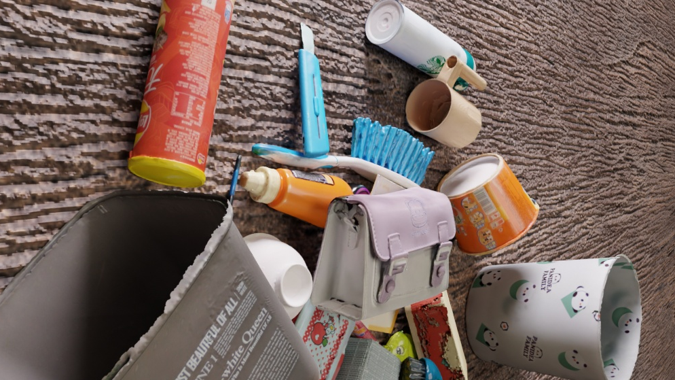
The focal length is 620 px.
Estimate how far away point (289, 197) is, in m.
0.710
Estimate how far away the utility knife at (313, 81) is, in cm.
76.5
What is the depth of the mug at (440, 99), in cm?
97.9
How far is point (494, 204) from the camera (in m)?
0.973
